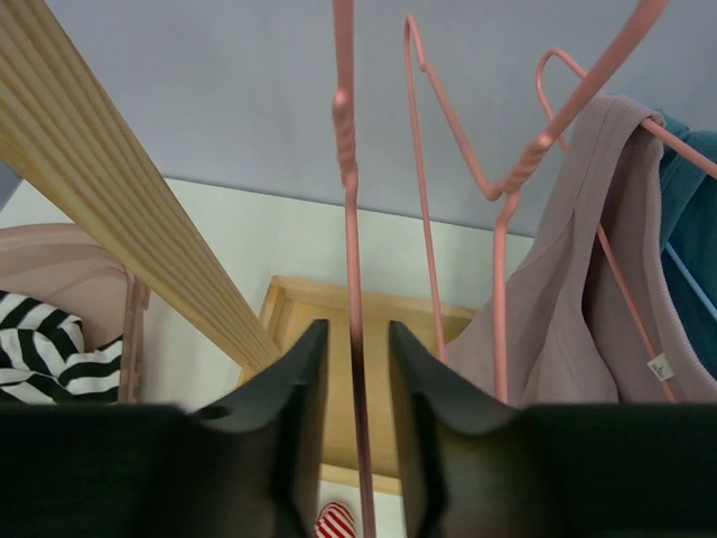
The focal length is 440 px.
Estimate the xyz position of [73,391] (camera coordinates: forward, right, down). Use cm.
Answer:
(51.6, -34.5, 14.0)

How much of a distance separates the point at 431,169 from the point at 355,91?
0.513 ft

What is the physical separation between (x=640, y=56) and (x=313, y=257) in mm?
466

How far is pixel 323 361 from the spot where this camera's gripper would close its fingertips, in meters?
0.03

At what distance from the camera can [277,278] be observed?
1.961ft

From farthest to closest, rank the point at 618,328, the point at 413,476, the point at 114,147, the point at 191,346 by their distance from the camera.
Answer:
1. the point at 191,346
2. the point at 618,328
3. the point at 114,147
4. the point at 413,476

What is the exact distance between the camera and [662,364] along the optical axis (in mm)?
223

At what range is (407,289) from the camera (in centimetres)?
65.1

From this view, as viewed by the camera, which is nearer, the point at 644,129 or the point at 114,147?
the point at 114,147

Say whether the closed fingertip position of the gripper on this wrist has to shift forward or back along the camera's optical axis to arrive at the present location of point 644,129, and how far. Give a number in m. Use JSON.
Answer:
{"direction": "forward", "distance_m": 0.070}

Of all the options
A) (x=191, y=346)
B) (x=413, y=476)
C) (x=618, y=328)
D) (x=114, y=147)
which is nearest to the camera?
(x=413, y=476)

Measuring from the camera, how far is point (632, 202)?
23.4cm

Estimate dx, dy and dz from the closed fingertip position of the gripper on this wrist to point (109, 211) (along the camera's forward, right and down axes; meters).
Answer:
(0.047, -0.113, -0.048)

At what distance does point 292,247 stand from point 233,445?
25.53 inches

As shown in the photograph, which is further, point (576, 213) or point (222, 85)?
point (222, 85)

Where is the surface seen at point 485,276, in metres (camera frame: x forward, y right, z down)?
(0.664, 0.186, 0.004)

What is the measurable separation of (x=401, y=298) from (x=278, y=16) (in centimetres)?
35.9

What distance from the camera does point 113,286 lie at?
0.60m

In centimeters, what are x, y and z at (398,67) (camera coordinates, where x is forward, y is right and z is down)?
(47.3, 3.8, -22.3)

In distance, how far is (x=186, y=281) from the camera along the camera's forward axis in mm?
283

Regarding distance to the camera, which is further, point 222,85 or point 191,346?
point 191,346

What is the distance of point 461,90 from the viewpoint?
1.583 ft

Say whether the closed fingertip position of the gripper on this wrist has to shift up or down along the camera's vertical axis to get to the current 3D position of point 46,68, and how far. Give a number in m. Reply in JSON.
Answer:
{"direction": "up", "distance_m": 0.090}

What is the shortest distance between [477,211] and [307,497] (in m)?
0.62

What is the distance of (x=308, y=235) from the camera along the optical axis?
27.24 inches

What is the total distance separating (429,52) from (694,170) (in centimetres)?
30.0

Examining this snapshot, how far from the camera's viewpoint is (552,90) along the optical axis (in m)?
0.46
